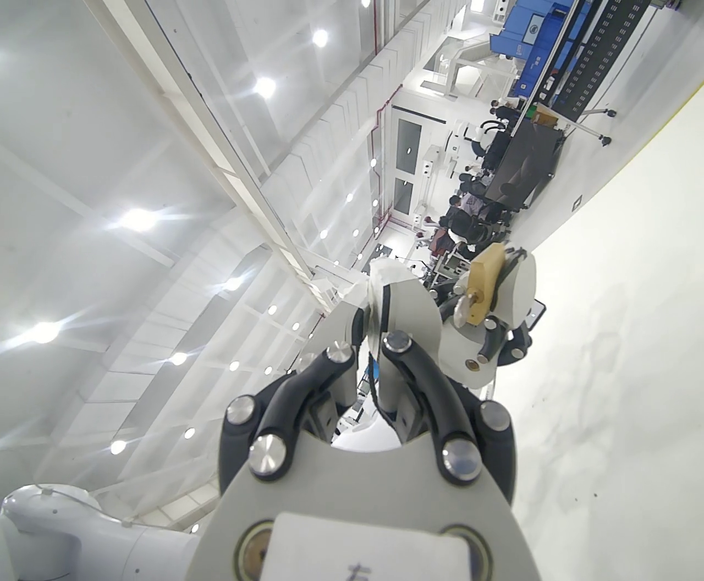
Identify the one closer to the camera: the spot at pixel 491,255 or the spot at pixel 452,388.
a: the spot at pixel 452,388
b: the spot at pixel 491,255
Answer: a
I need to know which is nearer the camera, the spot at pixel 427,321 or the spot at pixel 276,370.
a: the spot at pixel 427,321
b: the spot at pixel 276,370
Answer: a
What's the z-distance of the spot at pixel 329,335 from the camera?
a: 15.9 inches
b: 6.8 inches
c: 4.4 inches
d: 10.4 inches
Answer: c
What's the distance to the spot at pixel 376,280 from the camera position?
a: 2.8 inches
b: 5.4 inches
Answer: b
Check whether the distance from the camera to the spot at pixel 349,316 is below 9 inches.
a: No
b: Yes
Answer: b
